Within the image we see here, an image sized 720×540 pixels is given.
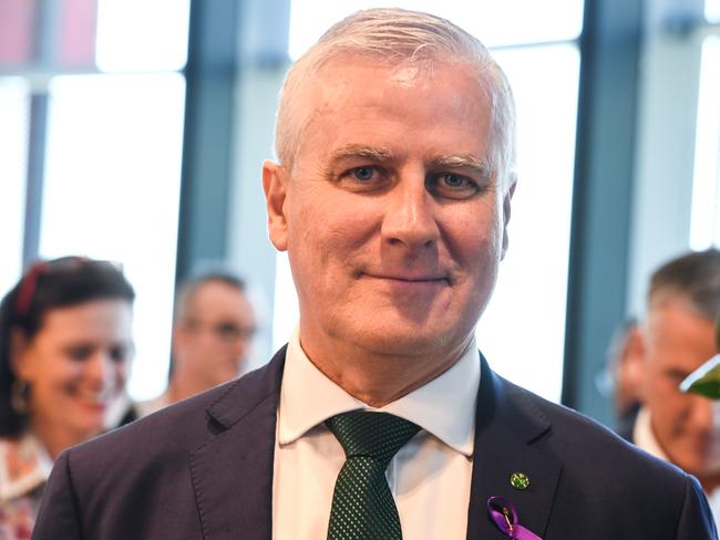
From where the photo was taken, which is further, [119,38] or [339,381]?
[119,38]

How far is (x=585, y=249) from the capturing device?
38.2 feet

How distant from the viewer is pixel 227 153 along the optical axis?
1394 cm

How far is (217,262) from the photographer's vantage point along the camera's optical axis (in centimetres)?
1380

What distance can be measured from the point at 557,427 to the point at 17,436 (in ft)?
10.4

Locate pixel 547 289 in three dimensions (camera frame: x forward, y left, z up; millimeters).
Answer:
(11816, -981, -101)

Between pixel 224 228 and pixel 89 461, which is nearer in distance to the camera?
pixel 89 461

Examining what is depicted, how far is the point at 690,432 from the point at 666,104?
5949 mm

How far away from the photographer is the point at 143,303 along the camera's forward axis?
13.9 meters

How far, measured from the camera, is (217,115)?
1387 cm

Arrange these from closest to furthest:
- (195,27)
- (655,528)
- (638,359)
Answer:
(655,528)
(638,359)
(195,27)

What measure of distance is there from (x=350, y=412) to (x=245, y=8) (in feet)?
34.4

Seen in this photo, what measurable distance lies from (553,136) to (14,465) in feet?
19.7

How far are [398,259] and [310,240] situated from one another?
7.3 inches

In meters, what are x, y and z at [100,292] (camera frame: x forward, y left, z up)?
(6.75, 0.78, -0.07)

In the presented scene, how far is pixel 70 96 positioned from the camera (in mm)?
14571

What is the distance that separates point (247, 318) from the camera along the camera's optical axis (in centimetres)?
968

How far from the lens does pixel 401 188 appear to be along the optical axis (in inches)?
136

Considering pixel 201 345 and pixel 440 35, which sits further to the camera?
pixel 201 345

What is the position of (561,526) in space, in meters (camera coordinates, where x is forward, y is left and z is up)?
(3.48, -0.31, -0.39)

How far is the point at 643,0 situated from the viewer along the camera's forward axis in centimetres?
1187

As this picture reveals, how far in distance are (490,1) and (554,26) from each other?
1.69 ft

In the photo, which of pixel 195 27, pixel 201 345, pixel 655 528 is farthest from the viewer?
pixel 195 27
